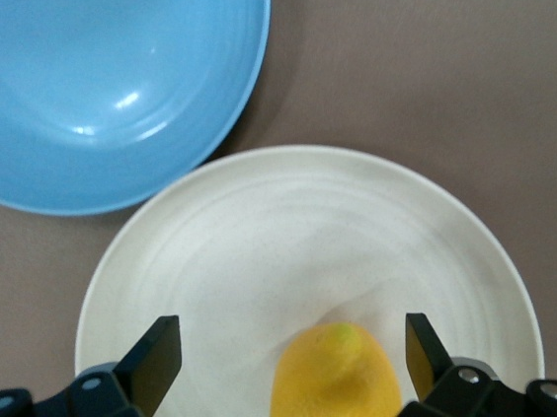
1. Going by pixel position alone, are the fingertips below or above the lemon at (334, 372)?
The fingertips appear above the lemon at (334, 372) in the picture.
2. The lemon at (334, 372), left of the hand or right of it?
Pretty sure it's right.
